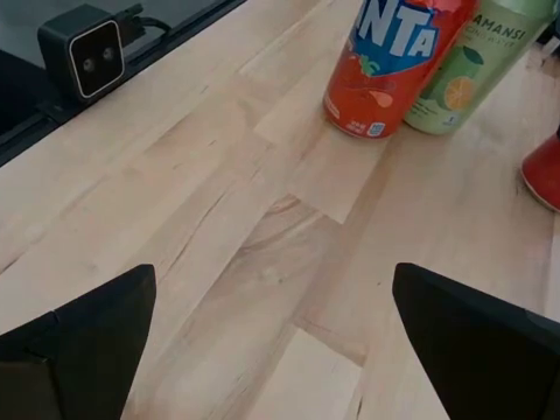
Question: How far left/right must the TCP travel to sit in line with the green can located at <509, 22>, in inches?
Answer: right by 6.0 inches

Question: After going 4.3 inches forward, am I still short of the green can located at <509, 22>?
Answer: yep

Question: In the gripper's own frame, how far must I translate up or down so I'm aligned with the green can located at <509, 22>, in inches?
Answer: up by 3.3 inches

